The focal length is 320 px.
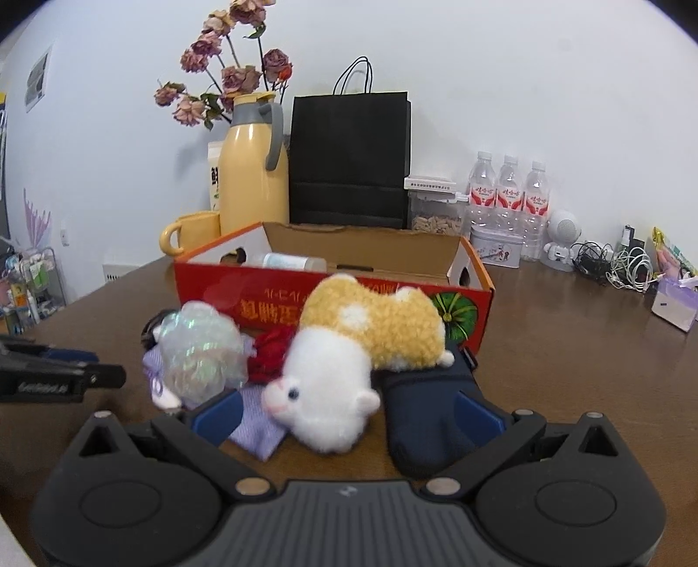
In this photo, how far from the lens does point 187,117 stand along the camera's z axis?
52.7 centimetres

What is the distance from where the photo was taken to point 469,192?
634 mm

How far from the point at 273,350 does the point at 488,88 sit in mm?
722

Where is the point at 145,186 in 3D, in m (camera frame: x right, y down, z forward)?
(-0.703, -0.439, 0.890)

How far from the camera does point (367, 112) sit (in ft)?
1.830

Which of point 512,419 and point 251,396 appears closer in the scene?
point 512,419

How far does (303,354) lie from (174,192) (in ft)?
3.135

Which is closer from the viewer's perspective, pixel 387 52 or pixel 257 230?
pixel 257 230

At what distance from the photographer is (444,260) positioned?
0.480 m

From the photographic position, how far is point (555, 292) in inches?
18.92

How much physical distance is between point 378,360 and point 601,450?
15.1 centimetres

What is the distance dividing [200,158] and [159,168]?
189 mm

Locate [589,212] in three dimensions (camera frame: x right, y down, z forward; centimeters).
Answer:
(57.5, -24.6, 59.3)

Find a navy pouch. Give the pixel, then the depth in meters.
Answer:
[428, 415], 0.190 meters

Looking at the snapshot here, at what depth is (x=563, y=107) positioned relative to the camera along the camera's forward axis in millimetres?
510

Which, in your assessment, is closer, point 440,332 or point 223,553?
point 223,553

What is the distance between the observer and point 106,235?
1032 millimetres

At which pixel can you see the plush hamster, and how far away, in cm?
(349, 349), 19.1 cm

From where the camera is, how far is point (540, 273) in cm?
56.6
